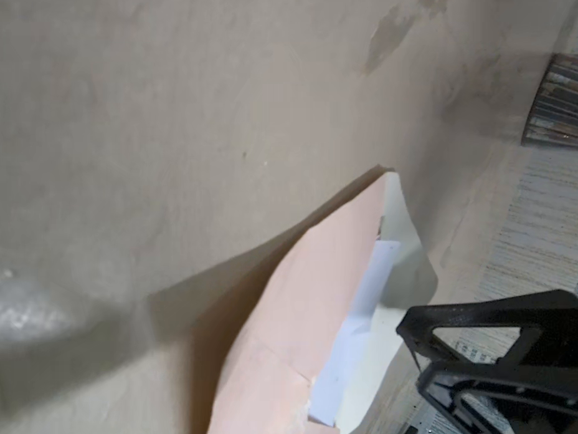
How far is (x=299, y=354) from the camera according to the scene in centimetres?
16.0

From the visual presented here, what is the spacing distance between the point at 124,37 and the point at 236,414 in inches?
4.41

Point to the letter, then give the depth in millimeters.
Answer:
[344,348], 206 millimeters

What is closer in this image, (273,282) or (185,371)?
(185,371)

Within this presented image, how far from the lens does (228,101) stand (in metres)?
0.09

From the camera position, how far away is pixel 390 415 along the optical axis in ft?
1.29

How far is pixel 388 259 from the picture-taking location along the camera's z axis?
8.68 inches

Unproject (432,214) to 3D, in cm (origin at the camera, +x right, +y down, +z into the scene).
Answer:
(8.4, 0.0, 27.8)

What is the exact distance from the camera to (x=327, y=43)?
0.12 m

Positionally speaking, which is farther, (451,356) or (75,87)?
(451,356)

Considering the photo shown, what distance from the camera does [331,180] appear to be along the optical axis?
14.5 centimetres

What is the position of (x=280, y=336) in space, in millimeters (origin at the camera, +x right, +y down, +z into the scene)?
(-4, 38, 142)

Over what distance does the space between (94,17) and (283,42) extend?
0.164ft

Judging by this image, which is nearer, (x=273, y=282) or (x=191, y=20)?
(x=191, y=20)

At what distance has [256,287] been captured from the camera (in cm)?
12.3

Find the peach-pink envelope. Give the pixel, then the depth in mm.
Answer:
(278, 395), 156 mm

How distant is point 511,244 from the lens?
2.270 feet

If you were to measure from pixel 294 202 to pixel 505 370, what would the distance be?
0.369 ft

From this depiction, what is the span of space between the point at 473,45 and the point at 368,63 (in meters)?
0.12
